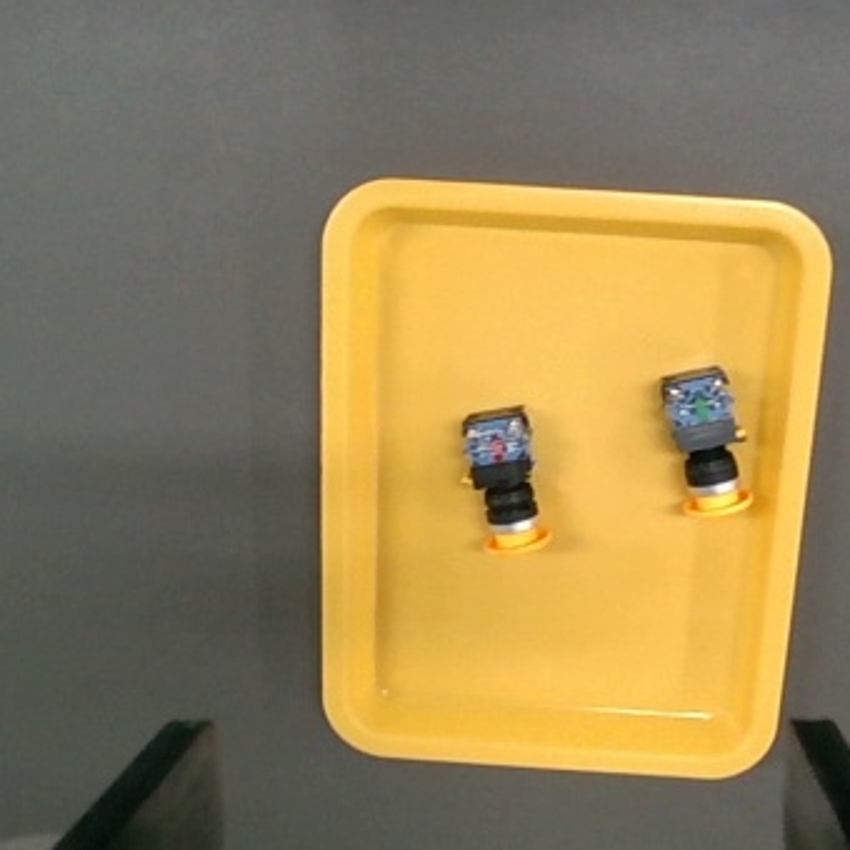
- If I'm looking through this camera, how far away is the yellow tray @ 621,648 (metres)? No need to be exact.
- approx. 0.58 m
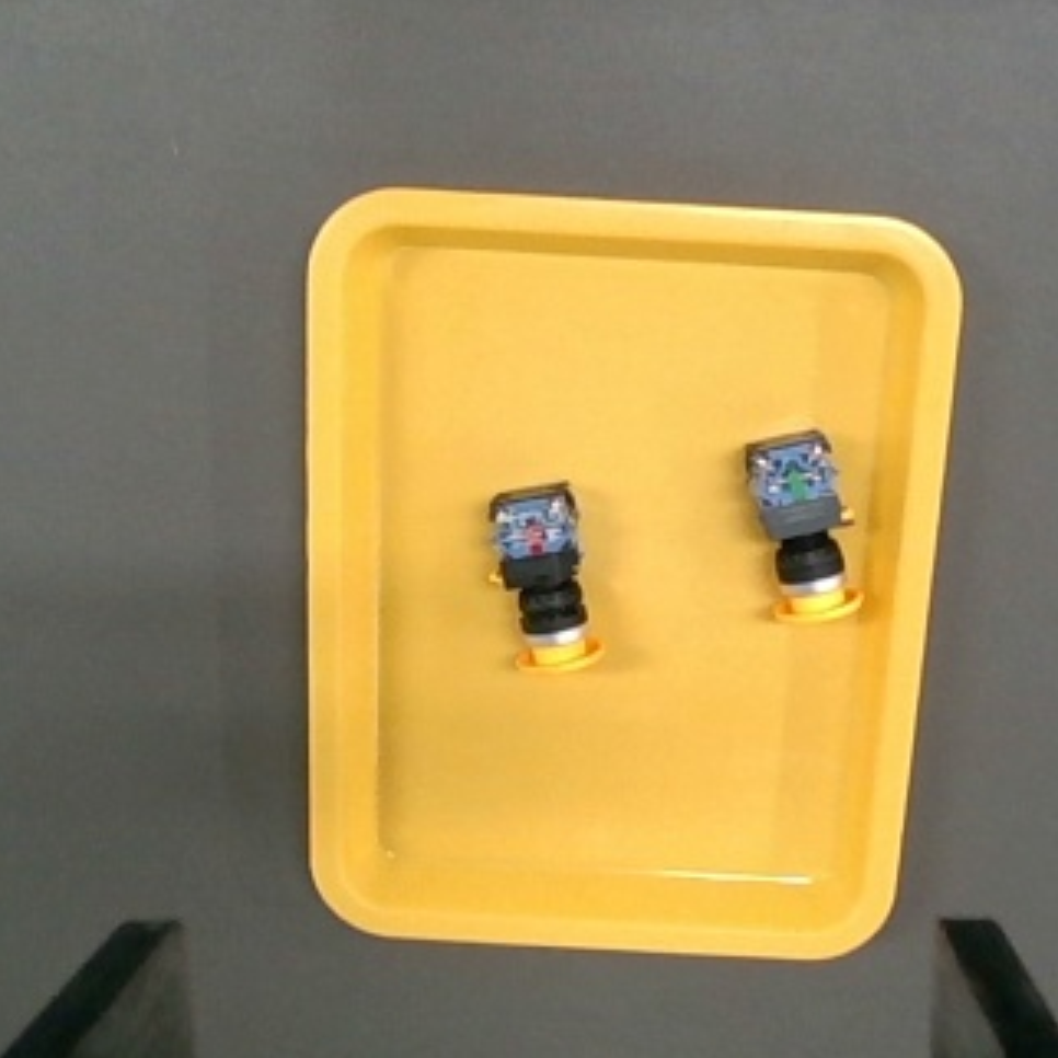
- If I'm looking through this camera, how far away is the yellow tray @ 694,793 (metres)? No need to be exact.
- approx. 0.59 m
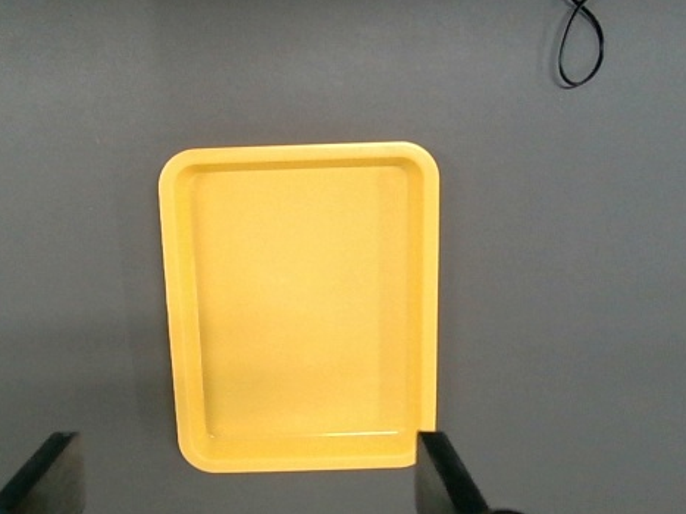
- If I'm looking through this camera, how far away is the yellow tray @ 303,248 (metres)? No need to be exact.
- approx. 0.57 m
